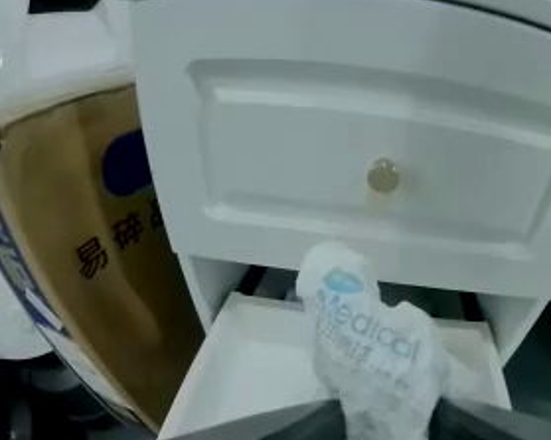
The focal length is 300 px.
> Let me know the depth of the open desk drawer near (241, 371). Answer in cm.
I'd estimate 39.6 centimeters.
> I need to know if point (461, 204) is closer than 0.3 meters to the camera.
yep
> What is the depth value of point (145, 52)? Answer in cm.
It's about 21.7 centimeters away.
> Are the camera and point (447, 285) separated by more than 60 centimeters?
nope
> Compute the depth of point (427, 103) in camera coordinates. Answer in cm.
About 17.0 centimeters from the camera.
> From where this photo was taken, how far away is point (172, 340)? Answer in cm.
Point (172, 340) sits about 49.8 centimeters away.
